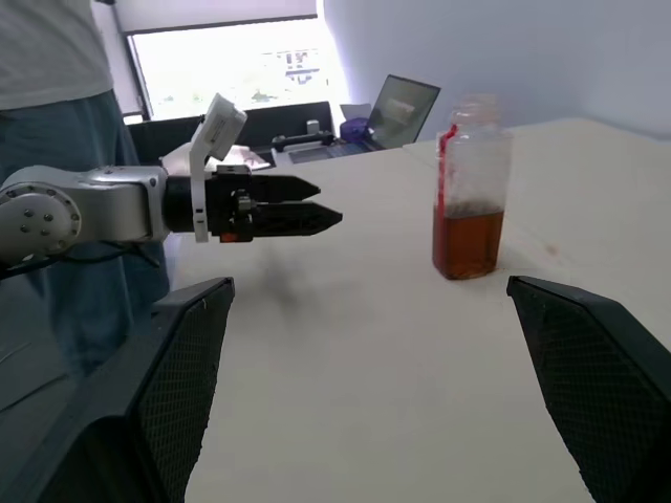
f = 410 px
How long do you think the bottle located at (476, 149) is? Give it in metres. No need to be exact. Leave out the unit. 0.16
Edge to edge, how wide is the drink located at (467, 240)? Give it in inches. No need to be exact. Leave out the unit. 2
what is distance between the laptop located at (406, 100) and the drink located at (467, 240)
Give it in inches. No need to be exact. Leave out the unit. 35
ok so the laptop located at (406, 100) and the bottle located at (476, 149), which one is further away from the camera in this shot laptop
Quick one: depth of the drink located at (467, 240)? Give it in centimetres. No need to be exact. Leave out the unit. 37
